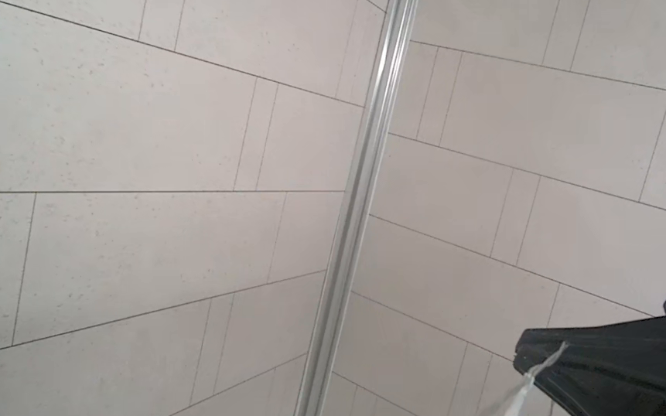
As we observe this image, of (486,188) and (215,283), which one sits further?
(486,188)

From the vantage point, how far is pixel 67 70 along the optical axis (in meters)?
0.391

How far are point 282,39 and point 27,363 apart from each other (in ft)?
1.176

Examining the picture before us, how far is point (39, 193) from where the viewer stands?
1.339 ft

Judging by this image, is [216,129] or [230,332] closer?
[216,129]

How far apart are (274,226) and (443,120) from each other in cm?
28.8

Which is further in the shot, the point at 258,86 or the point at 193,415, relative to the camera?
the point at 193,415

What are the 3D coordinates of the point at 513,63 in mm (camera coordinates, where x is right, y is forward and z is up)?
(252, 689, 188)

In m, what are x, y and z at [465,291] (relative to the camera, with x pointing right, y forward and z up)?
(0.192, 0.731, -0.112)

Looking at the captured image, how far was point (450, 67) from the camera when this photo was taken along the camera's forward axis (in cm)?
73.7

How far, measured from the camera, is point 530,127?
68.0cm

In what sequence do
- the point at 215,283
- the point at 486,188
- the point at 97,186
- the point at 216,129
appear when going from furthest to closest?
the point at 486,188 → the point at 215,283 → the point at 216,129 → the point at 97,186

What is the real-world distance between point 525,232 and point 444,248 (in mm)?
119

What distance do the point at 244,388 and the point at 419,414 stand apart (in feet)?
0.856

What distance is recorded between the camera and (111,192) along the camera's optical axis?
0.453 m

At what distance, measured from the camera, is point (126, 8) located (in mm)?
408

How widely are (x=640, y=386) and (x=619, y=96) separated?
50.2 centimetres

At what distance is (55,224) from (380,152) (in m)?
0.473

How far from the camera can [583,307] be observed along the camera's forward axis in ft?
2.126

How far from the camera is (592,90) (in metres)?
0.638

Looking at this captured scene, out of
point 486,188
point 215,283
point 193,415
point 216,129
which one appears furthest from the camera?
point 486,188

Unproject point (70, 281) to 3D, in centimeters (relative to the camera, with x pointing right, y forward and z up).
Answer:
(-21.2, 45.3, -5.4)

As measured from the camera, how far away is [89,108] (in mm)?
413
